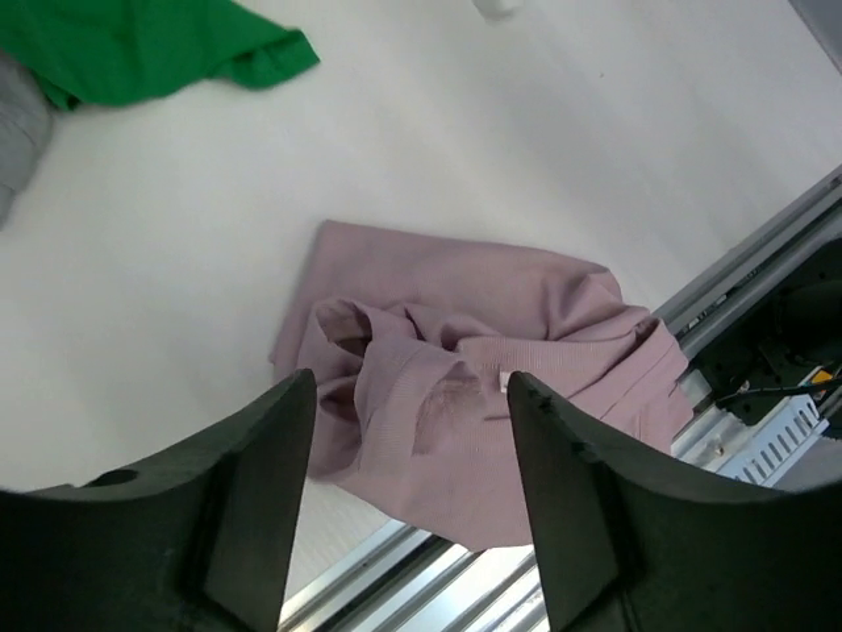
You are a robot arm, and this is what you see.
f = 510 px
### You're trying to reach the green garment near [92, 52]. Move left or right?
Left

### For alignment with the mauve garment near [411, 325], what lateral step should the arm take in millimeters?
Left 6 millimetres

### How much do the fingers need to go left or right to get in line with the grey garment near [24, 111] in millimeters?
Left 243 millimetres

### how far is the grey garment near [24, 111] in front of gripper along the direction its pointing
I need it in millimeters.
214 millimetres

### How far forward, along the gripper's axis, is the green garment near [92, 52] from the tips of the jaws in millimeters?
263 millimetres

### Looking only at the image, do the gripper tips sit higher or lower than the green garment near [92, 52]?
Lower

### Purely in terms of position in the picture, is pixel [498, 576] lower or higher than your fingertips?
Lower

